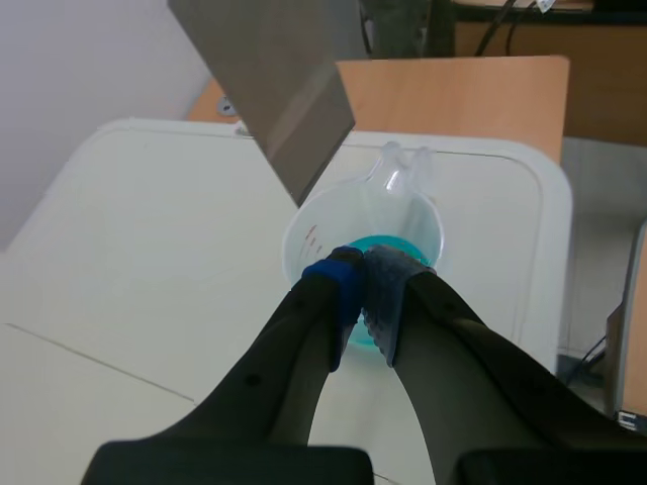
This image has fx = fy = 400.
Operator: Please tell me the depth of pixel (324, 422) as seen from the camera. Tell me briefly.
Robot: Estimated at 27.1 cm.
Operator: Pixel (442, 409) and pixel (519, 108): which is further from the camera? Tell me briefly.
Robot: Farther: pixel (519, 108)
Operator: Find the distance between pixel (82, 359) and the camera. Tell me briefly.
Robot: Close to 35.6 cm.
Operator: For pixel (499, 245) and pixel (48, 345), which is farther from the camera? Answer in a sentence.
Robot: Pixel (48, 345) is farther.
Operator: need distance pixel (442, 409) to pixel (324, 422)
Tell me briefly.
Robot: About 20.4 cm, straight-line.
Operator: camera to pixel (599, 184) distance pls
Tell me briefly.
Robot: Somewhere near 107.3 cm.
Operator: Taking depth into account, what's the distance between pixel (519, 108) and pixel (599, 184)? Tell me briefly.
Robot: Just about 66.9 cm.
